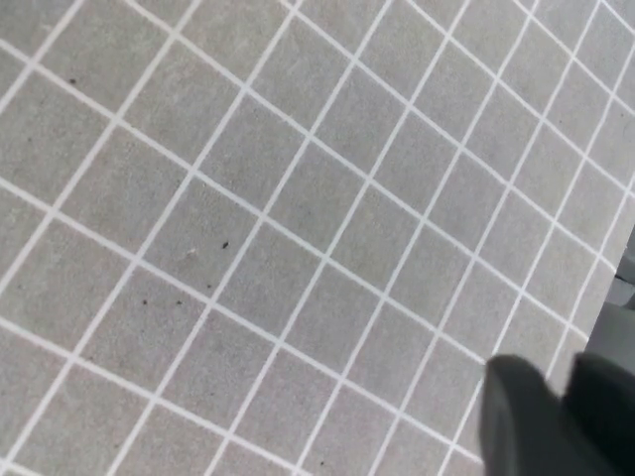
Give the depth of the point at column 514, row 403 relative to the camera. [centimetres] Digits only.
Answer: 8.8
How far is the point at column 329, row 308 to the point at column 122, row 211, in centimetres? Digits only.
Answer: 10.9
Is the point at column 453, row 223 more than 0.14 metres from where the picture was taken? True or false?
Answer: True
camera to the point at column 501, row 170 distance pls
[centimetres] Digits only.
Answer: 34.4
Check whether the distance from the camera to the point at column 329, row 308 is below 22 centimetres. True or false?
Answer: False
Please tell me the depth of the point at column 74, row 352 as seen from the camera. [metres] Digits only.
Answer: 0.253
